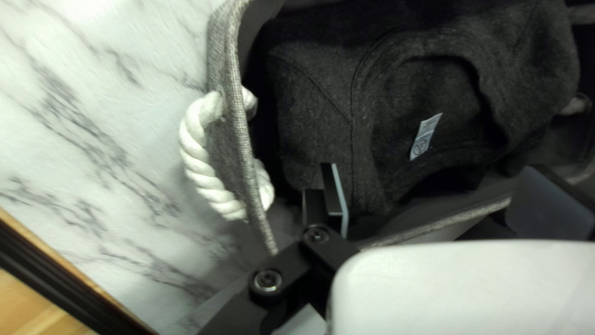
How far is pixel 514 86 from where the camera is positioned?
274 mm

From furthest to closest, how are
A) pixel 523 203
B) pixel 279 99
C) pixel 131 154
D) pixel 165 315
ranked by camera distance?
pixel 165 315, pixel 131 154, pixel 279 99, pixel 523 203

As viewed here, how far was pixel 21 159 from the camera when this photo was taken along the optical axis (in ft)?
0.84

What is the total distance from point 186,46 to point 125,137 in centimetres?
9.1

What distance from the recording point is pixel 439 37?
24.7 centimetres

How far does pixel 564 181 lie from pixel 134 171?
0.946ft

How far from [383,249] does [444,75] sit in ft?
0.72

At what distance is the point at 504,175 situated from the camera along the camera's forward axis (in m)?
0.34

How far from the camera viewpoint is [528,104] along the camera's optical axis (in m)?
0.27

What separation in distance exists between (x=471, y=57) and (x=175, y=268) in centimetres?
32.1

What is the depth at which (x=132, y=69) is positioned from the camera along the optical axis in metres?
0.26

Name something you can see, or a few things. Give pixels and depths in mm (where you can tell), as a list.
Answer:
- white rope handle [202,161]
- dark sweatshirt [316,105]: 211 mm

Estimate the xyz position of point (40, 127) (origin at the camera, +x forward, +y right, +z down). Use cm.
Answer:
(25.2, -19.2, -3.2)

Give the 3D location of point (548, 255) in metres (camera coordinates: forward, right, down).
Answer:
(0.076, 0.061, 0.020)

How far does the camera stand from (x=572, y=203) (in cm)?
11.7

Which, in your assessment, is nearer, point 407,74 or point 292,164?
point 292,164

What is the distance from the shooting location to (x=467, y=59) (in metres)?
0.24

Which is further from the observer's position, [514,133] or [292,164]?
[514,133]
